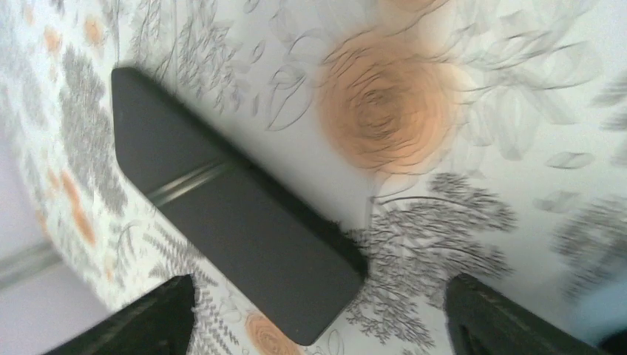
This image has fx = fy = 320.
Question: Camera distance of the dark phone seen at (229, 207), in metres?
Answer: 0.138 m.

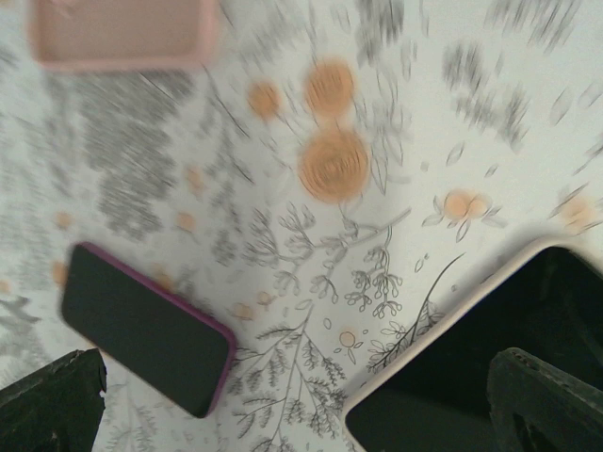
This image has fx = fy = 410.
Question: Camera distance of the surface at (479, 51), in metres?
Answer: 0.185 m.

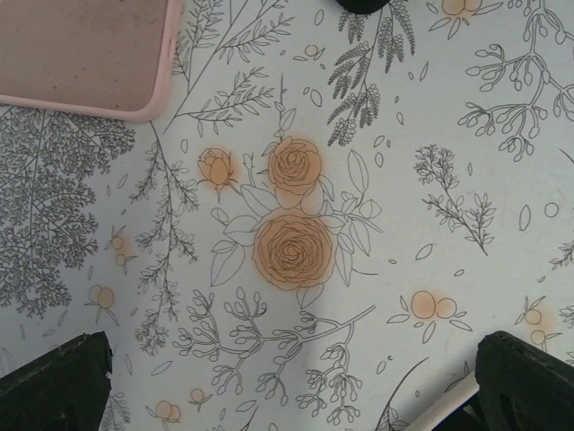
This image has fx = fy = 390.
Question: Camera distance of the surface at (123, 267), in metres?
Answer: 0.204 m.

